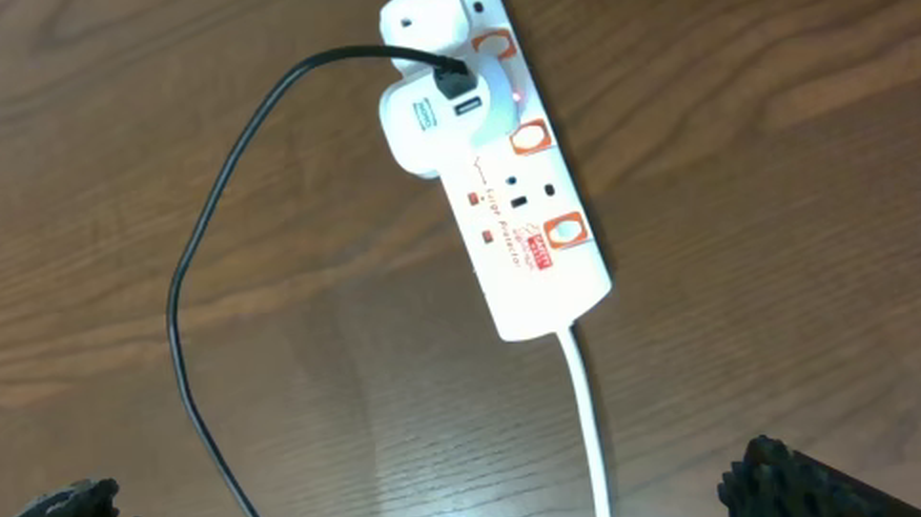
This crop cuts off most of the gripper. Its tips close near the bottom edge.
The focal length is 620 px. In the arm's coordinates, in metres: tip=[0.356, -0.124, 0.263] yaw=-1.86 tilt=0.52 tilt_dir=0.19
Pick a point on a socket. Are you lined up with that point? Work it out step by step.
Socket: at (506, 176)
Going straight down, the gripper lands at: (523, 362)
Gap right in the image: about -0.008 m
Gap up in the image: about 0.103 m
Image right, in the arm's axes = (cos(yaw), sin(yaw)) = (cos(-1.86), sin(-1.86)) = (-0.285, -0.958)
Image up, in the arm's axes = (-sin(yaw), cos(yaw)) = (0.958, -0.285)
Move = gap right * image right + gap up * image up = -0.008 * (-0.285, -0.958) + 0.103 * (0.958, -0.285) = (0.101, -0.022) m
Goal = tip + move = (0.356, -0.124) + (0.101, -0.022) = (0.457, -0.146) m
Distance to move = sqrt(0.101^2 + (-0.022)^2) = 0.103 m
Lined up (within 0.02 m)? 0.103 >= 0.02, so no
